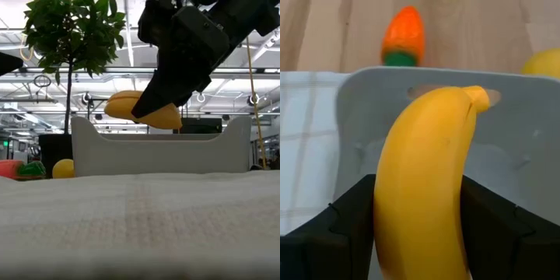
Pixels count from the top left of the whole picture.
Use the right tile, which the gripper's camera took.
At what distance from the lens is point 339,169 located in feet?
0.466

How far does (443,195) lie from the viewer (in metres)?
0.077

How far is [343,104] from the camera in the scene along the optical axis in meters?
0.140

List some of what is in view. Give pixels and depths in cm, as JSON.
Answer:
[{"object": "banana", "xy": [428, 171], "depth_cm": 7.7}, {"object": "tupperware", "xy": [544, 148], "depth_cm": 17.4}]

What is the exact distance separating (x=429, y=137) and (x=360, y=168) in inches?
4.66

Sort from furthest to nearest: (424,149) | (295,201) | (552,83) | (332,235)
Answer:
1. (295,201)
2. (552,83)
3. (424,149)
4. (332,235)

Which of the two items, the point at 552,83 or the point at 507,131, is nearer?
the point at 552,83

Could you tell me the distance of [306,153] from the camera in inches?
7.22

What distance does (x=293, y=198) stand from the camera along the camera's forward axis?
169 mm

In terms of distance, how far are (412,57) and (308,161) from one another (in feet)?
0.389

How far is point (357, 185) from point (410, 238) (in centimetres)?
2.8

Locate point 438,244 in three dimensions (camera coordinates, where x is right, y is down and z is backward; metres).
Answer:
(0.005, 0.031, -0.075)

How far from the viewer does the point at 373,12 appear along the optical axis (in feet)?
0.881

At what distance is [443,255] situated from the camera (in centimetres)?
7.5

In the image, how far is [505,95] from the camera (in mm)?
156

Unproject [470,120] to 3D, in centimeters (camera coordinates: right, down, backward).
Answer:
(1.8, -0.7, -9.3)

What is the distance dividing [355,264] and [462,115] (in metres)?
0.057

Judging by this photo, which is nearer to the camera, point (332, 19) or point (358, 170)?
point (358, 170)
